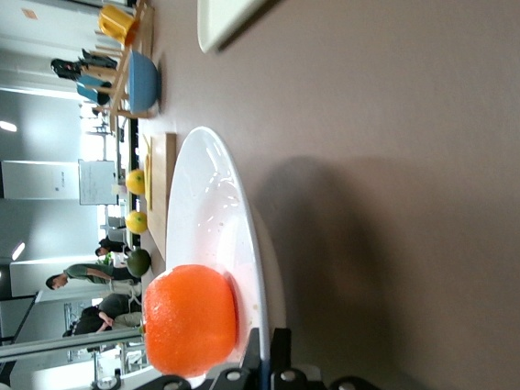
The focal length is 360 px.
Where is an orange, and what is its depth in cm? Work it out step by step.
Pixel: (188, 303)
Edge pixels: (187, 264), (193, 375)
Size in the image = √((193 - 187)² + (375 - 264)²) = 111 px
Physical size ≈ 6.9 cm
Distance from the camera = focal length × physical size / size in the image = 360 × 6.9 / 111 = 22.4 cm
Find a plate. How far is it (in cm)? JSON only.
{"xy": [213, 220], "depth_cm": 26.5}
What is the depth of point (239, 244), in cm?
23.5
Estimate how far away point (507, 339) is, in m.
0.113
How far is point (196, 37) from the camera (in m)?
0.472
